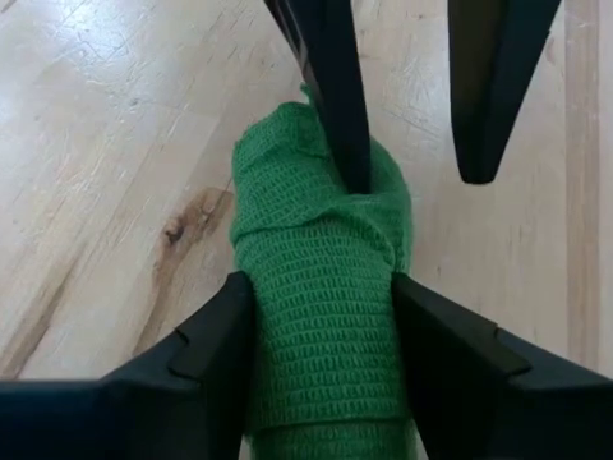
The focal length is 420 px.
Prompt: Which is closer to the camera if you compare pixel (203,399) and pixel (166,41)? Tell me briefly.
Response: Pretty sure it's pixel (203,399).

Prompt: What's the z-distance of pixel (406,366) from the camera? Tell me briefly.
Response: Around 92 millimeters.

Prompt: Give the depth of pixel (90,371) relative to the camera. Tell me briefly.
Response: Its depth is about 115 millimeters.

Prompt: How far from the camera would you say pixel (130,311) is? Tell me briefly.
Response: About 125 millimeters.

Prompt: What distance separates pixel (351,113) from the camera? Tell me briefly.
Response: Its depth is about 103 millimeters.

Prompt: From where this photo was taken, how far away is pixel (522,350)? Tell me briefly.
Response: Roughly 69 millimeters.

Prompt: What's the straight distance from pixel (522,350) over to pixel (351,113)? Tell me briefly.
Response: Best guess: 64 millimeters.

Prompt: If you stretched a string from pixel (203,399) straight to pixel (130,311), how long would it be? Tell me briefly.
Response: I'd say 73 millimeters.

